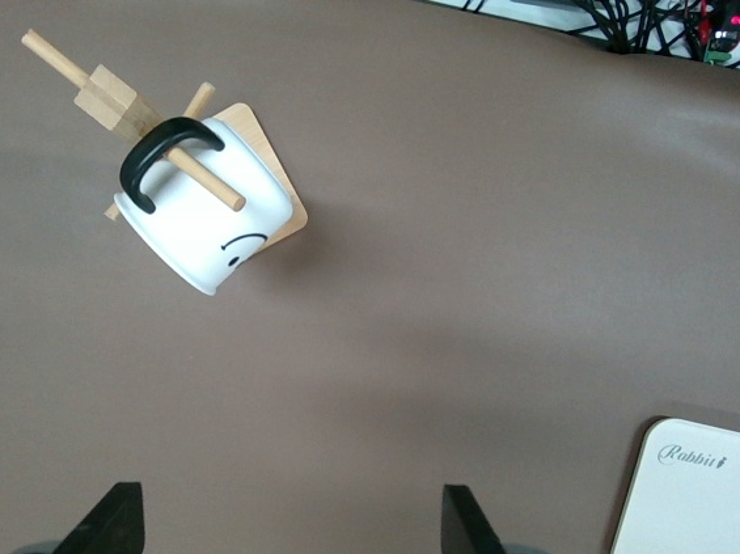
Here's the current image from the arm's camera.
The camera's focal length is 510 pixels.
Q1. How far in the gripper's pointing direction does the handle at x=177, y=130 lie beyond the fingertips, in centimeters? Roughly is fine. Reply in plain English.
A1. 13 centimetres ahead.

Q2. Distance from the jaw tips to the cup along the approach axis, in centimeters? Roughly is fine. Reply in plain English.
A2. Approximately 16 centimetres.

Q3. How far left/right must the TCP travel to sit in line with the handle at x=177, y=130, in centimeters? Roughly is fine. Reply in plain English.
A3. That's 7 centimetres left.

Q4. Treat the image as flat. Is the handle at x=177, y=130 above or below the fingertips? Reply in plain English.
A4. In the image, the handle at x=177, y=130 is above the fingertips.

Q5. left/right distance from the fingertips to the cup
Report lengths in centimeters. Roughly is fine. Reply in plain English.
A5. Around 7 centimetres left.

